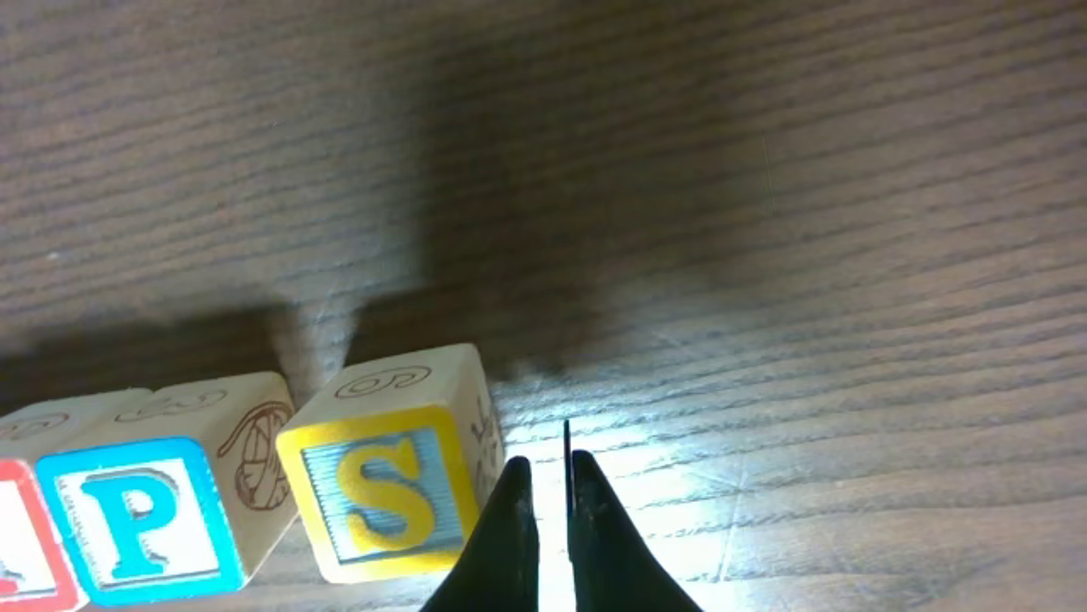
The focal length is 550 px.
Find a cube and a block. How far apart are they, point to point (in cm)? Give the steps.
Cube: at (39, 587), depth ≈ 9.5 cm
Block: at (391, 442), depth ≈ 8.8 cm
Offset in the image plane ≈ 6.9 cm
Depth offset = 9.5 - 8.8 = 0.7 cm
Total distance = √(offset in the image plane² + depth offset²) = √(6.9² + 0.7²) = 6.9 cm
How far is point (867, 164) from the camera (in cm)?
10.5
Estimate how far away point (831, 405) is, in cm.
11.6
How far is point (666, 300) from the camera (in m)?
0.112
